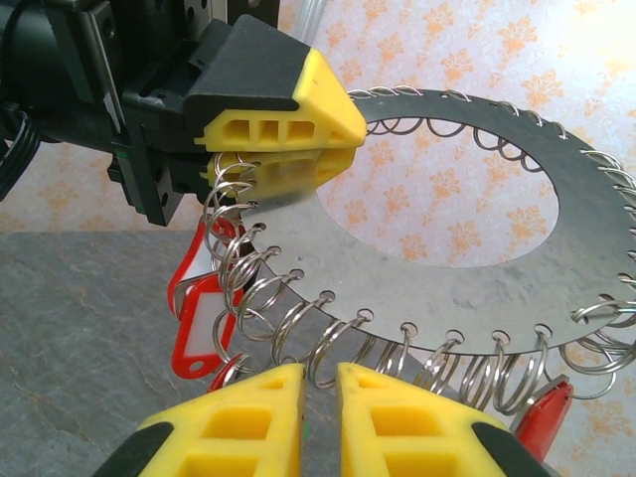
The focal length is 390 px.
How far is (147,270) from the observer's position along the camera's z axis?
2.030 ft

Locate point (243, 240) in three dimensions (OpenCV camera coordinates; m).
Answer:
(-0.025, 0.002, 0.122)

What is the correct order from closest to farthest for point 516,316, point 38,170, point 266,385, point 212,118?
point 266,385 < point 516,316 < point 212,118 < point 38,170

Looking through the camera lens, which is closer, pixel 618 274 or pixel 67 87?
pixel 618 274

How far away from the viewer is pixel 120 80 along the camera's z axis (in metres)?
0.130

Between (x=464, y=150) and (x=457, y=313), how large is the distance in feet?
1.955

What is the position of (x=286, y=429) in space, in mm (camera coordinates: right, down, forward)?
(-6, 32, 63)

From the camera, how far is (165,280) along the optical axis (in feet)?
2.001

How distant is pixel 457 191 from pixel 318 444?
441mm

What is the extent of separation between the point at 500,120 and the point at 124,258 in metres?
0.604

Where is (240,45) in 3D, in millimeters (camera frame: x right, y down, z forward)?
(-30, -71, 145)

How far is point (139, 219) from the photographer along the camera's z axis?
0.790m

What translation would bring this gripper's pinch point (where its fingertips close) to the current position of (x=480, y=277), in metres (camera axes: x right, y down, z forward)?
(0.045, -0.023, 0.016)

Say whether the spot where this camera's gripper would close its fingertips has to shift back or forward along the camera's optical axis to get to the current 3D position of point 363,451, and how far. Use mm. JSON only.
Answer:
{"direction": "back", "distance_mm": 36}

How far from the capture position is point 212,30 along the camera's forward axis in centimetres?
15.6

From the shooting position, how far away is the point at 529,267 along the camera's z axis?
112 millimetres

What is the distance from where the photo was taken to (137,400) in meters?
0.398

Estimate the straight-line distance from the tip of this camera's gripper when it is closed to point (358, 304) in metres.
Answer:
0.022

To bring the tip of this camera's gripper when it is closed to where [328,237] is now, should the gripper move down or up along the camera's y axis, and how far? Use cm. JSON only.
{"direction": "up", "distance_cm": 3.5}

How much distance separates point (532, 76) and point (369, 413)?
647mm

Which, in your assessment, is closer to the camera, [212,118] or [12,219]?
[212,118]

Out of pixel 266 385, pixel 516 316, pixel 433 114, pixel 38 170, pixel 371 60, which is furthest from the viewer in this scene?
pixel 371 60

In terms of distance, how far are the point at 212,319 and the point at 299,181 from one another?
2.51 inches

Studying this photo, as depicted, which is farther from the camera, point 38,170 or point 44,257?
point 38,170

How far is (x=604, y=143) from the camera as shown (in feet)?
1.697

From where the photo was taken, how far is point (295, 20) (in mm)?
815

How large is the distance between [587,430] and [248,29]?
650mm
